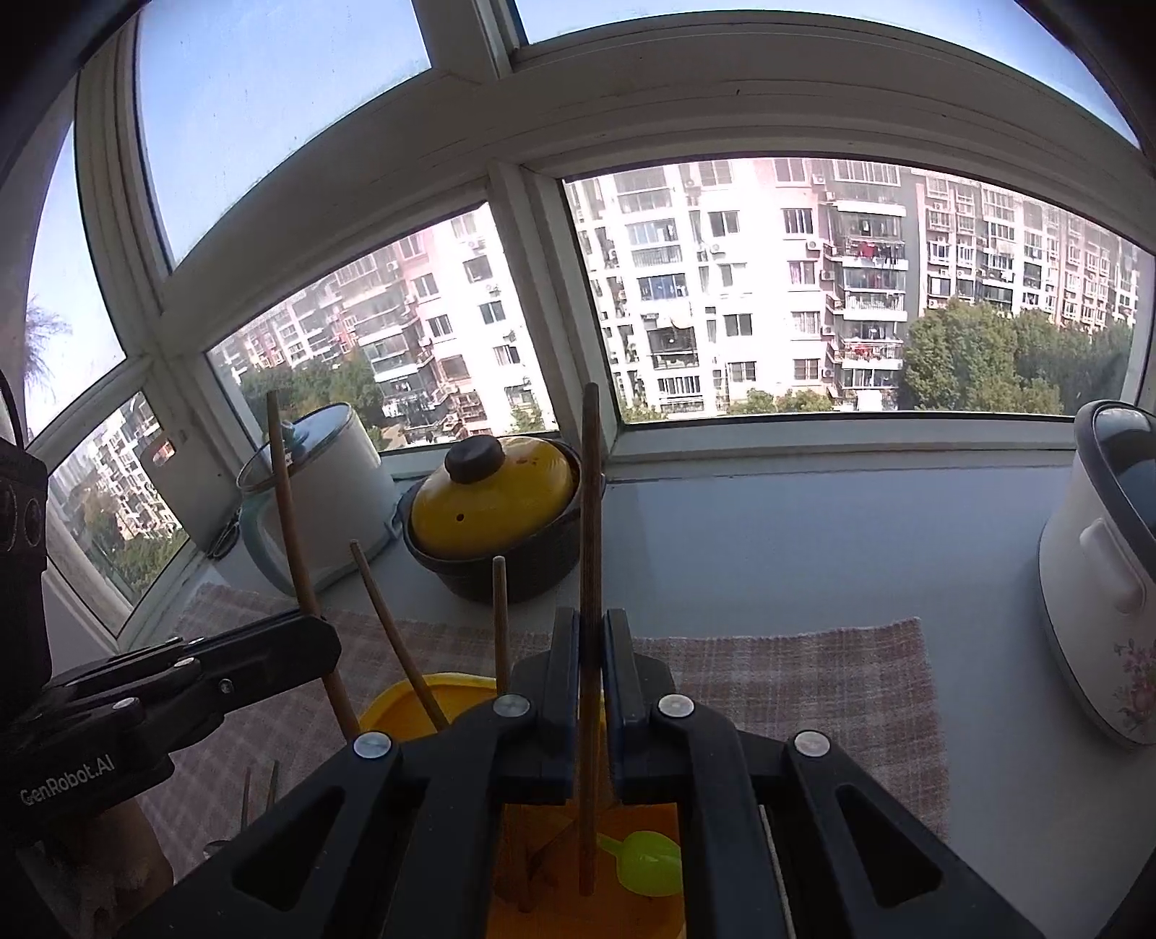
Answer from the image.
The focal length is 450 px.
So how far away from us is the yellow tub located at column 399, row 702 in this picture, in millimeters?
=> 164
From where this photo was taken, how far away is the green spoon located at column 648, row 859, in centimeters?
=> 11.2
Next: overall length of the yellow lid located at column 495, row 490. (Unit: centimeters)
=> 14.5
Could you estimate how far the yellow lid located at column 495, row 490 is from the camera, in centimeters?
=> 34.1
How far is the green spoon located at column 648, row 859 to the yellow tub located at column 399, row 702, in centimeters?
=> 11.7
